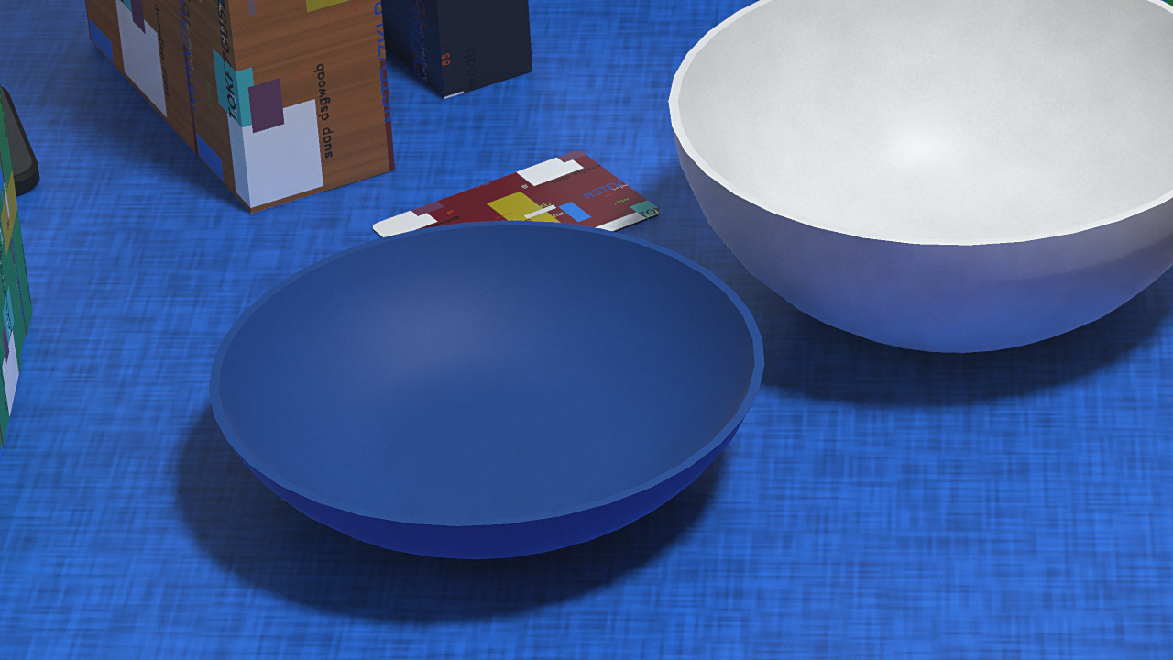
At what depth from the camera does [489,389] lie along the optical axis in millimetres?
1298

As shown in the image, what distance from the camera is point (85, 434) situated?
1295 mm

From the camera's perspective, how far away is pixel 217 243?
54.76 inches

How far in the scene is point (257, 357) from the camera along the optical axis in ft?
4.172

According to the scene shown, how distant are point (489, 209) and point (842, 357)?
0.155 m

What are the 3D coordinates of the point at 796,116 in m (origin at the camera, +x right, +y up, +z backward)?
(0.072, 0.073, -1.380)

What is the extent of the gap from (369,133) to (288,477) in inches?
8.23

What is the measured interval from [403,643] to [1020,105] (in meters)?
0.329

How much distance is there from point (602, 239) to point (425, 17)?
186mm

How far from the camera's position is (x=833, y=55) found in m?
1.387

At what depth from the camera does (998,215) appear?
137.3 cm

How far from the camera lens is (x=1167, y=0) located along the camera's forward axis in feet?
10.829

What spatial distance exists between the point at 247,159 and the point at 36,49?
0.519 ft

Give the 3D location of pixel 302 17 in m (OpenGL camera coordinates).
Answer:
(-0.097, 0.106, -1.378)

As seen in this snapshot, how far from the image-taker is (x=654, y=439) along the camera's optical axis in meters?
1.265

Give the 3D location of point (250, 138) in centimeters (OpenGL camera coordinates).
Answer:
(-11.5, 6.6, -139.1)

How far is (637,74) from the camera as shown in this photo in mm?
1477

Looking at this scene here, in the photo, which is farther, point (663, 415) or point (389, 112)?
point (389, 112)

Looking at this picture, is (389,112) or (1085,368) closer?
(1085,368)

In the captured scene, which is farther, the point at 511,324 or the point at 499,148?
the point at 499,148

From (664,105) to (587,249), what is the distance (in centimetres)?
16.1
